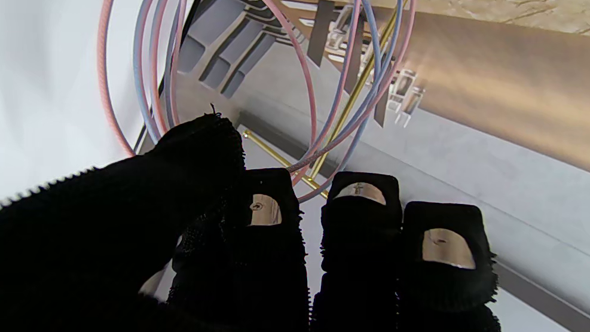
1. What's the z-distance of the spot at [290, 61] from the camera? Report lengths in cm.
approx. 74.3 cm
2. How far is the spot at [562, 193] from where the picture was taken? Report lengths in cm.
approx. 40.8 cm
3. What depth does the camera see the spot at [498, 225] at? Report lengths in cm.
approx. 44.9 cm
4. how far apart the spot at [498, 225] and the spot at [517, 216]
Report lengths in cm.
approx. 2.6 cm
5. I'd like to know the distance between the spot at [18, 113] and the spot at [562, 193]. Report lengths in cm.
approx. 180.6 cm
6. In this image, is the spot at [18, 113] over 250 cm away from the camera? Answer yes or no.
no
7. What's the range from the camera to the spot at [266, 127]? Report lengths in cm.
approx. 76.5 cm
8. What's the distance between the spot at [266, 127] and the spot at [290, 61]? Report lengths in cm.
approx. 16.0 cm
